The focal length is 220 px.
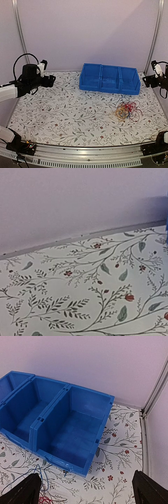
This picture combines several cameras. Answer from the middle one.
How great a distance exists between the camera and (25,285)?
0.417m

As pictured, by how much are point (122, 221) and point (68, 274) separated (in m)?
0.193

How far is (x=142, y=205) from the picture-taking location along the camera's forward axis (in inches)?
19.77

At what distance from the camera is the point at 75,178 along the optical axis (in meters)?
0.429

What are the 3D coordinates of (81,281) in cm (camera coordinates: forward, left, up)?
(41.0, 0.4, -5.4)

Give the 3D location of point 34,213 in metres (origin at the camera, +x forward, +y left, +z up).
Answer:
(0.464, 0.105, 0.083)

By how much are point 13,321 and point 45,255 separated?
0.532ft

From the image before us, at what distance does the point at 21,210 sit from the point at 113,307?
271mm

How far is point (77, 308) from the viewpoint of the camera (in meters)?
0.366

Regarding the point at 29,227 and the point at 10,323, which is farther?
the point at 29,227

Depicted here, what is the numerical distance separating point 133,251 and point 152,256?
40 mm

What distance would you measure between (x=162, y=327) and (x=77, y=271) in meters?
0.192

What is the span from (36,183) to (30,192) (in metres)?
0.024

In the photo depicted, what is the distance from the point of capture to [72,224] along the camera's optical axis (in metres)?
0.504

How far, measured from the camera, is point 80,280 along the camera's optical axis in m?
0.410

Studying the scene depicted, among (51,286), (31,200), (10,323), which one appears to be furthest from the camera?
(31,200)

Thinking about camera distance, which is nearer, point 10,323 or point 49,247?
point 10,323

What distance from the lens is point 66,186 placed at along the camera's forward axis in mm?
438

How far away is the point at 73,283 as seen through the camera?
407 millimetres

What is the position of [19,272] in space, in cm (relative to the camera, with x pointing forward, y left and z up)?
(44.4, 13.2, -4.0)

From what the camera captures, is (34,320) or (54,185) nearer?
(34,320)

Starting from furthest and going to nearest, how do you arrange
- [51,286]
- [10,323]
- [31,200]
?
[31,200]
[51,286]
[10,323]

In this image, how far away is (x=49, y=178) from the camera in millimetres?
418
